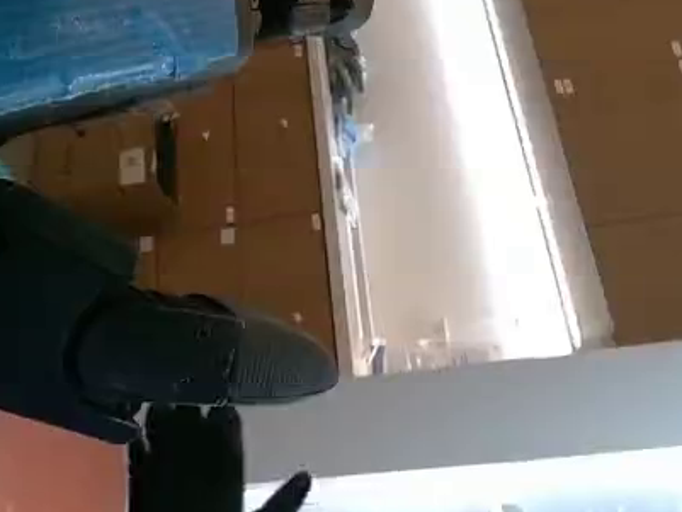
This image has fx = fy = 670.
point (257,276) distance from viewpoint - 1.91 meters
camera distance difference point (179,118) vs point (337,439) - 1.05 meters
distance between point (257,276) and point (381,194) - 0.53 meters
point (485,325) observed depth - 1.99 meters
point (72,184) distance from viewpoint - 1.81 meters
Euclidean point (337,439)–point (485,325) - 1.01 meters
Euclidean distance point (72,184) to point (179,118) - 0.47 meters
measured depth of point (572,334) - 1.80 meters
